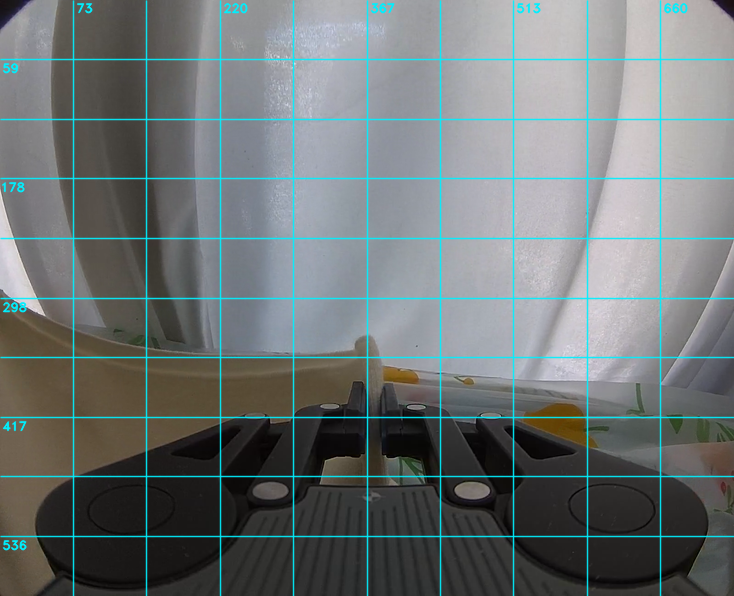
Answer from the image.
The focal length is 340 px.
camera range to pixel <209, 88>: 196 millimetres
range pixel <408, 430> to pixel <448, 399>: 207 millimetres
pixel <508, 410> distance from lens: 276 millimetres
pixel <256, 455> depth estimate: 75 millimetres
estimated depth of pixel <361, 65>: 188 millimetres
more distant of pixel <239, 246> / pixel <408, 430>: pixel <239, 246>
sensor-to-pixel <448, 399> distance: 286 millimetres
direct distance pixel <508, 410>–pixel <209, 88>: 360 millimetres
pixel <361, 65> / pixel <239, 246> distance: 175 millimetres
